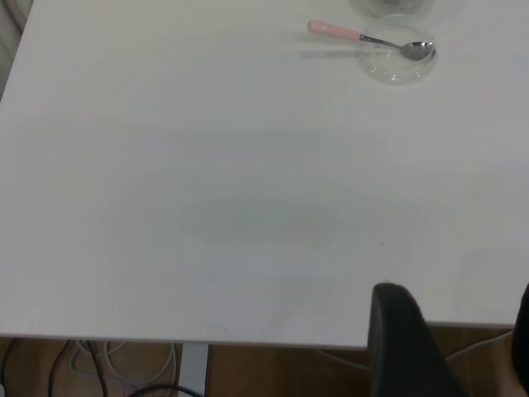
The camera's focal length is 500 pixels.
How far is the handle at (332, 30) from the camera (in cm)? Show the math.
Actual span: about 6.2 cm
Opposite edges: (307, 24), (359, 37)
Apparent span = sqrt((359 - 307)^2 + (37 - 24)^2) = 54 px
Depth = focal length * actual span / apparent span = 500 * 6.2 / 54 = 57.4 cm
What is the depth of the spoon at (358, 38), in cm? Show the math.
Actual span: about 14.1 cm
Opposite edges: (308, 29), (430, 52)
Apparent span = sqrt((430 - 308)^2 + (52 - 29)^2) = 124 px
Depth = focal length * actual span / apparent span = 500 * 14.1 / 124 = 56.9 cm
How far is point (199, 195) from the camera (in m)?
0.513
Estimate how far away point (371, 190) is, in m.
0.513
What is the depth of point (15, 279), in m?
0.477
